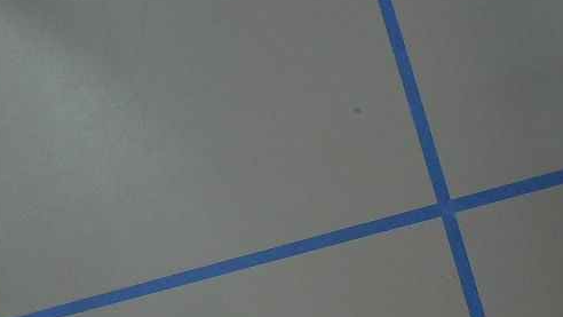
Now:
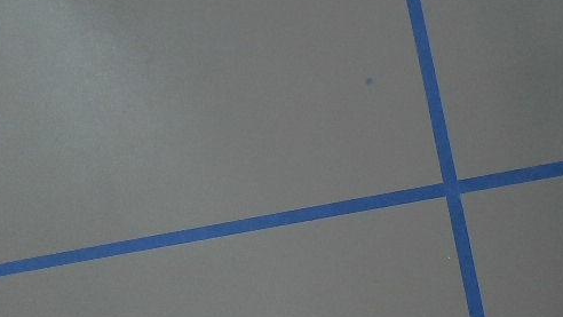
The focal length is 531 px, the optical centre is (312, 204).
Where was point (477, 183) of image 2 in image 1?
[471, 201]
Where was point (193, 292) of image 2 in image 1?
out of view
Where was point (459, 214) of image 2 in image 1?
[456, 232]
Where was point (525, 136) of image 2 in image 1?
[513, 151]
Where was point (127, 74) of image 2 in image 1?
[123, 123]
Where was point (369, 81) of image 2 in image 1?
[356, 111]
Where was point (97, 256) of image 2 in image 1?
[109, 302]
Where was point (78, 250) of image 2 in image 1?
[89, 297]
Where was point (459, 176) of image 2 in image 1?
[452, 196]
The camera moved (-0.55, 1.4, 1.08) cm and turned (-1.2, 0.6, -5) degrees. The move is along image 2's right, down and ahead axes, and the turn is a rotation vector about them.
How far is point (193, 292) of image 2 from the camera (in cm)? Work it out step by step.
In image 1: out of view, so can't triangulate
Estimated depth: about 40.3 cm
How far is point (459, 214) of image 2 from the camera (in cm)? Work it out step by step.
In image 1: (456, 232)
Lens distortion: small
Corrected for the turn = (456, 232) rotated by (1.2, -0.6, 5) degrees = (447, 233)
Shift in y = 233 - 214 = 19 px
Pixels from centre = 233 - 204 = 29 px
Depth = (focal length * move down - pixels from centre * move ahead) / shift = (531 * 1.4 - 29 * 1.08) / 19 = (743.4 - 31.32) / 19 = 712.08 / 19 = 37.5 cm
